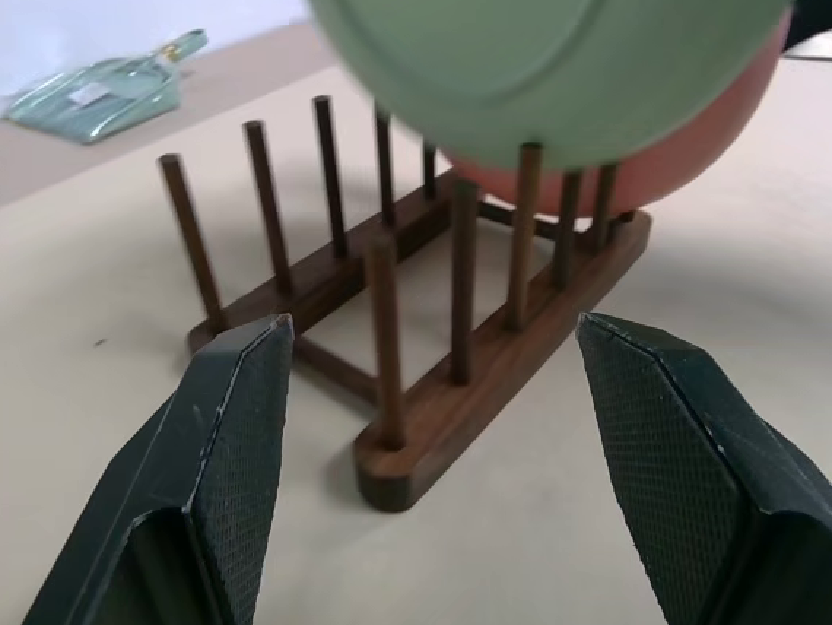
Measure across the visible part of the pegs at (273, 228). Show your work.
Actual span ~ 7.9 cm
Edges: (253, 122), (286, 297)
Span in pixels = sqrt((286 - 253)**2 + (297 - 122)**2) = 178 px
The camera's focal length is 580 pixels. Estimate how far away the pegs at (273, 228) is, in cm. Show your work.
Depth = focal length * actual span / span in pixels = 580 * 7.9 / 178 = 25.7 cm
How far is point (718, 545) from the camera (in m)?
0.063
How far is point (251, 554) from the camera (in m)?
0.074
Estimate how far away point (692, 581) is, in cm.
6.8
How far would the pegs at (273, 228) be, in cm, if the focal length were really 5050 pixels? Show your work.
Depth = focal length * actual span / span in pixels = 5050 * 7.9 / 178 = 224.1 cm
